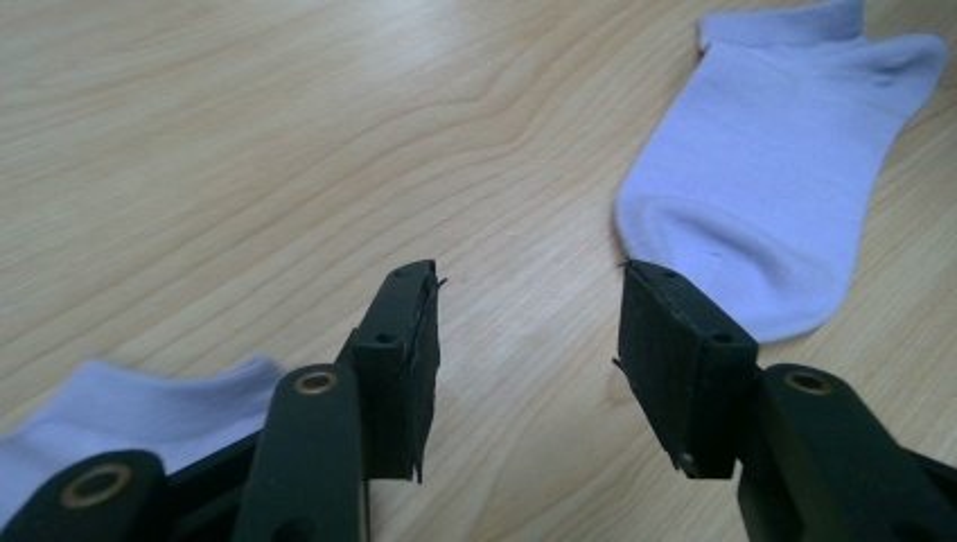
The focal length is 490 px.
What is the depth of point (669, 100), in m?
0.20
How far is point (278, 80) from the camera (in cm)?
19.8
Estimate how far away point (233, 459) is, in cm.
6.5
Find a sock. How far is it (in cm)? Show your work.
Position in the image: (743, 206)
Endpoints: (674, 105), (867, 198)
Apparent size = √((867 − 674)² + (198 − 105)²) = 214 px
Actual size ≈ 8.0 cm
Distance from the camera = focal length × actual size ÷ apparent size = 490 × 8.0 ÷ 214 = 18.3 cm
